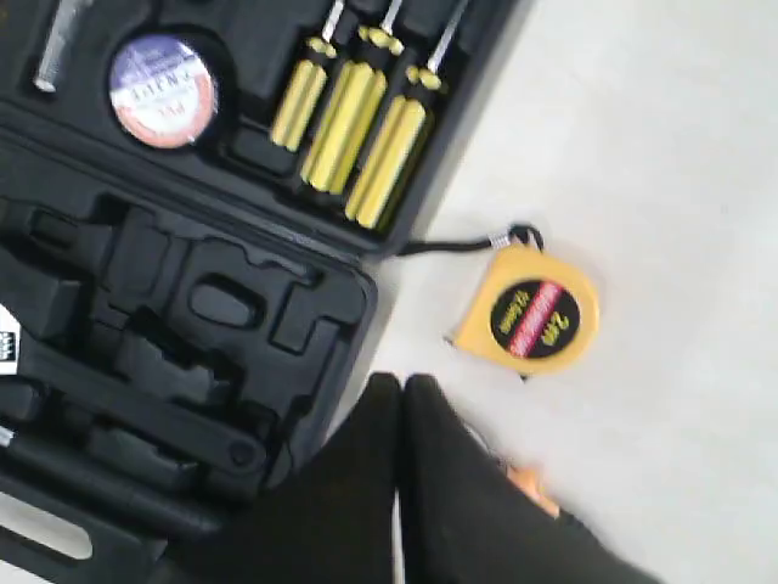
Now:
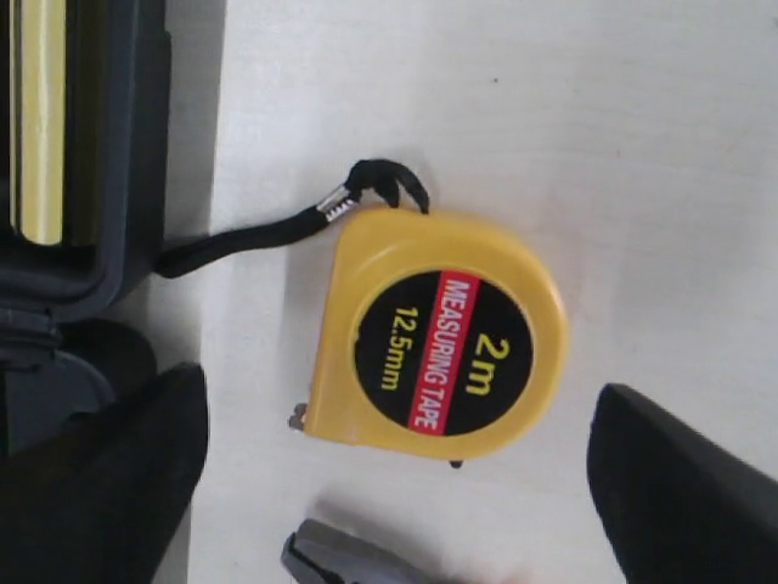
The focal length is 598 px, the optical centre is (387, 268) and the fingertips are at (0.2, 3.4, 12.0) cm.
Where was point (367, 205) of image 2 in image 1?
[512, 243]
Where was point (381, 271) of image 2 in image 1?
[515, 274]
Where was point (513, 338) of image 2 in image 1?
[571, 318]
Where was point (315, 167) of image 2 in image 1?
[489, 219]
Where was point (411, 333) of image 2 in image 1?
[522, 306]
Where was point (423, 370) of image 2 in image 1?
[523, 325]
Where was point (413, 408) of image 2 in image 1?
[513, 342]
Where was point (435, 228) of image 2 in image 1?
[546, 259]
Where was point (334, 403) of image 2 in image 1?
[474, 332]
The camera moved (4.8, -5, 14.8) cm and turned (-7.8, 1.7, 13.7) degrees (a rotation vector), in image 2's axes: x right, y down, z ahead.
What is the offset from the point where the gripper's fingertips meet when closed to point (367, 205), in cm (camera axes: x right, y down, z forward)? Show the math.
Same point in image 1: (512, 243)
Lens distortion: small
With the camera's turn undone = (512, 243) rotated by (7.8, -1.7, -13.7) degrees = (476, 134)
Shift in x = 476 − 367 = 109 px
Pixels from centre = 476 − 387 = 89 px
Depth = (focal length × move right − pixels from centre × move ahead) / shift = (598 × 4.8 − 89 × 14.8) / 109 = (2870.4 − 1317.2) / 109 = 1553.2 / 109 = 14.2 cm
Right of the camera = (x − centre x) × depth / focal length = (367 − 387) × 14.2 / 598 = -0.5 cm
Down from the camera = (y − centre y) × depth / focal length = (205 − 268) × 14.2 / 598 = -1.5 cm
From the fingertips = (right, down, depth) − fingertips = (-0.5, -1.5, 14.2) − (0.2, 3.4, 12.0) = (-0.7, -4.9, 2.2) cm
Would closing now pinch that exact spot? no
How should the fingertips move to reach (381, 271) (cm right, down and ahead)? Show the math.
Same point in image 1: (515, 274)
Lens distortion: small
With the camera's turn undone = (515, 274) rotated by (7.8, -1.7, -13.7) degrees = (486, 164)
Shift in y = 164 − 271 = -107 px
Pixels from centre = 164 − 268 = -104 px
Depth = (focal length × move down − pixels from centre × move ahead) / shift = (598 × (-5) − (-104) × 14.8) / (-107) = (-2990 − (-1539.2)) / (-107) = -1450.8 / (-107) = 13.6 cm
Right of the camera = (x − centre x) × depth / focal length = (381 − 387) × 13.6 / 598 = -0.1 cm
Down from the camera = (y − centre y) × depth / focal length = (271 − 268) × 13.6 / 598 = 0.1 cm
From the fingertips = (right, down, depth) − fingertips = (-0.1, 0.1, 13.6) − (0.2, 3.4, 12.0) = (-0.3, -3.3, 1.6) cm
Would closing now pinch that exact spot? no
